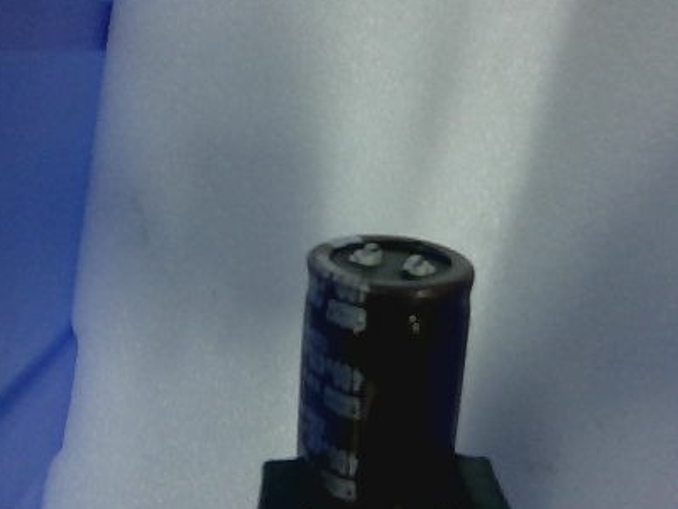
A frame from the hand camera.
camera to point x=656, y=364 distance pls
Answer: About 0.219 meters
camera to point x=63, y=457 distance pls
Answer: About 0.231 meters
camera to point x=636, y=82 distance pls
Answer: About 0.200 meters
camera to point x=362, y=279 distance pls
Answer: About 0.139 meters
